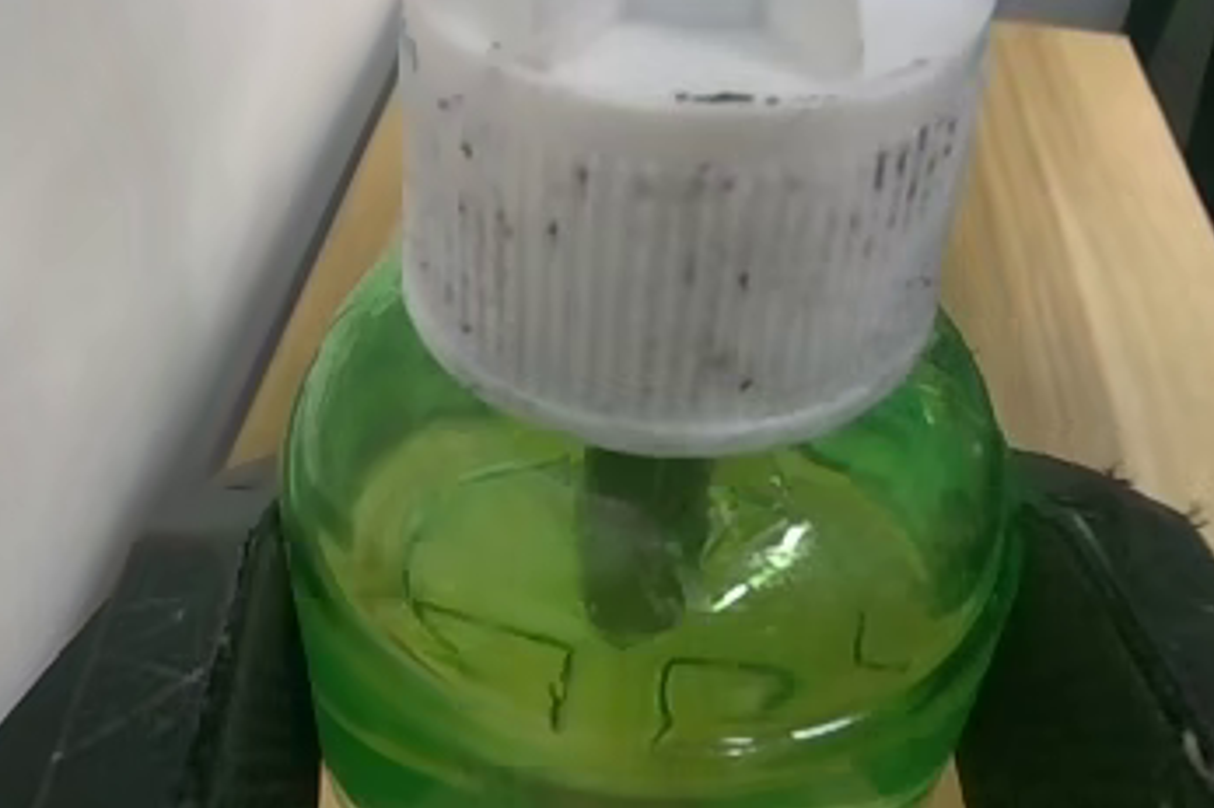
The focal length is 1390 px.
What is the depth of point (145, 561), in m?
0.074
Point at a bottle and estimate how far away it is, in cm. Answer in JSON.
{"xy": [638, 641], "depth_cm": 6.9}
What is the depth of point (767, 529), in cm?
6.8
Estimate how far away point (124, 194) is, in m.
0.315
